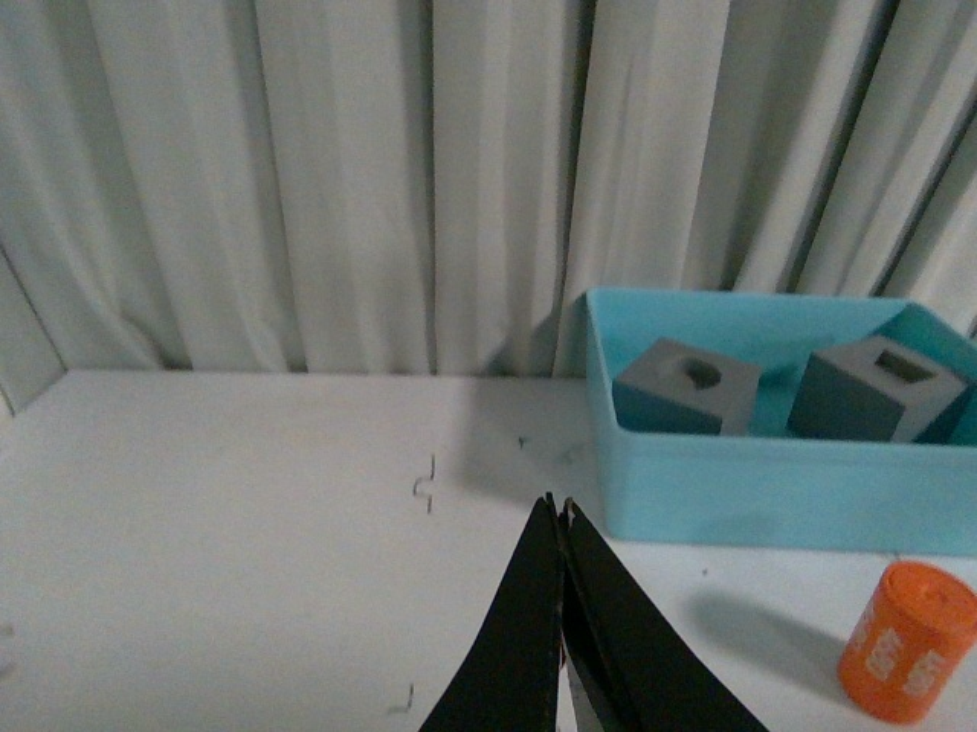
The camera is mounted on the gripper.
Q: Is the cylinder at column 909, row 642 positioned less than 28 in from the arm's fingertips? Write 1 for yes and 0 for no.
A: 1
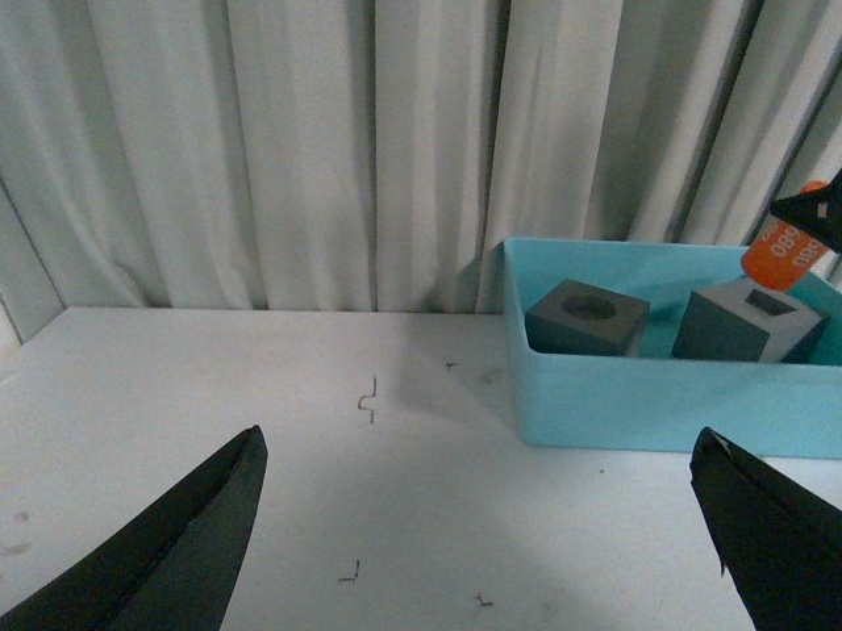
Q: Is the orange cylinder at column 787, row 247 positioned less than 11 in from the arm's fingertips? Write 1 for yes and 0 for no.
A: 0
